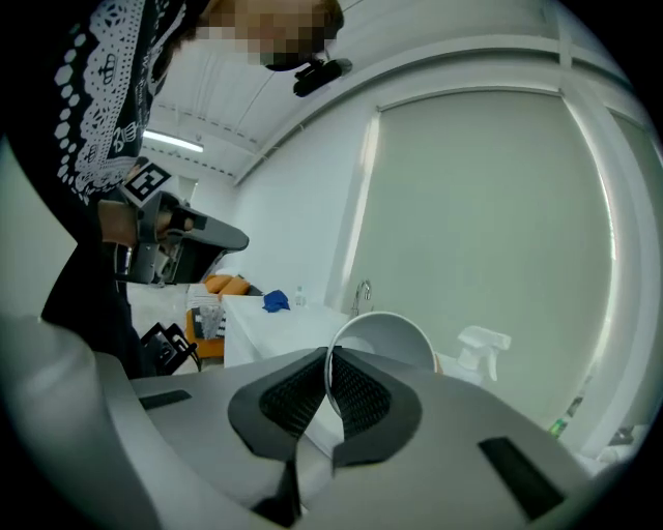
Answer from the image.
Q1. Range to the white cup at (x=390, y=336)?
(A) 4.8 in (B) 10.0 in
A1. (A)

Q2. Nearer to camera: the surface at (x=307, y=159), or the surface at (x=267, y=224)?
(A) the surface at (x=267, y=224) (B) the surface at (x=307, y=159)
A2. (B)

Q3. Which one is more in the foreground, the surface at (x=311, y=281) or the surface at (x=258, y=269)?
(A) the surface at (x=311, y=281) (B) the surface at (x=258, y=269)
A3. (A)

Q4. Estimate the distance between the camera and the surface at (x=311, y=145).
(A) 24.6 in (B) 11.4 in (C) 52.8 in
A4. (C)

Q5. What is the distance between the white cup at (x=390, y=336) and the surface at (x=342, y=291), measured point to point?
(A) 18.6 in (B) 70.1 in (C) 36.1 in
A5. (C)

